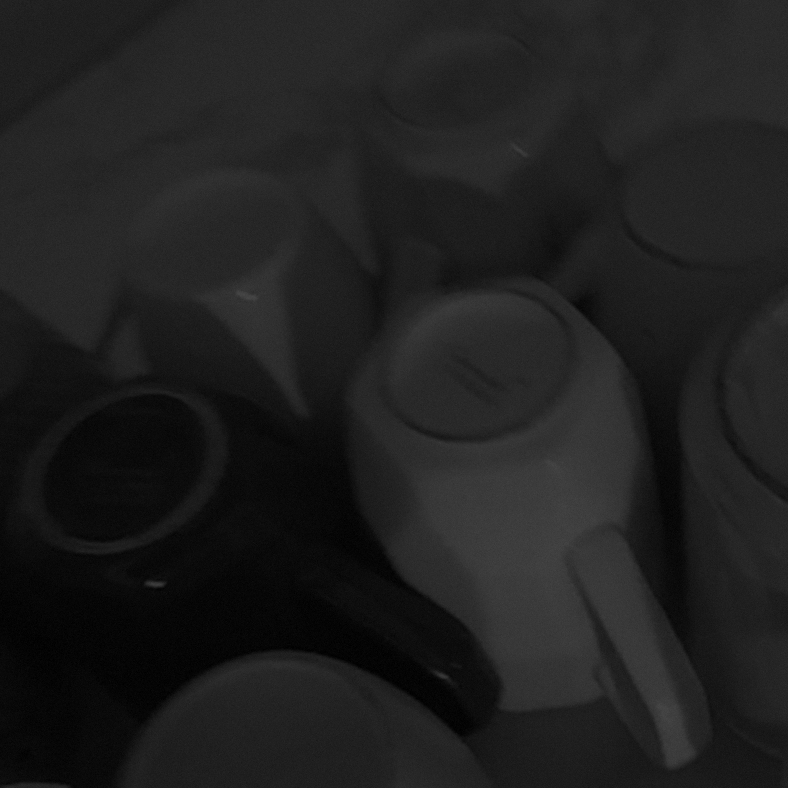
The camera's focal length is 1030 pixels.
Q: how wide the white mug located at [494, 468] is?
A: 67 mm
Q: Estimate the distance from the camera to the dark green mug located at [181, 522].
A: 221 mm
